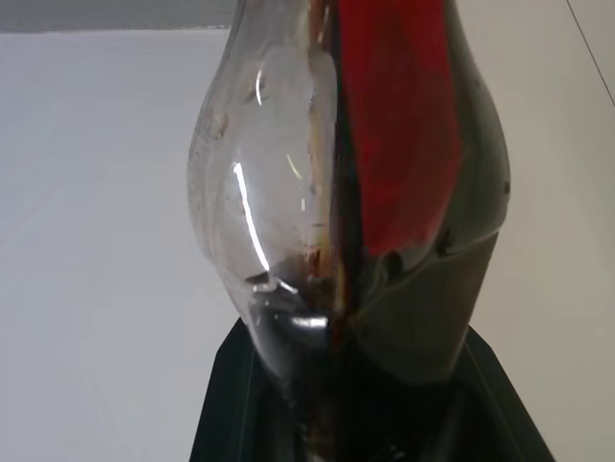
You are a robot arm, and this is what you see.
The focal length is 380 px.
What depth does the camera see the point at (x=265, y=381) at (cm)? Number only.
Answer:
6.2
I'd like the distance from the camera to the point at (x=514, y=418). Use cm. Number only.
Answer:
6.2
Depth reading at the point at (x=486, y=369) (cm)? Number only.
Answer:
6.7
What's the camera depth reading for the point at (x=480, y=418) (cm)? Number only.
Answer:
6.2
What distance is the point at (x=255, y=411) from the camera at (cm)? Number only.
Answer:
5.8
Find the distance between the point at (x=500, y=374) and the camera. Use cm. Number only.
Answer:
6.9
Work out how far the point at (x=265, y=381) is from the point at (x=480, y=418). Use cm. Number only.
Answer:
3.6
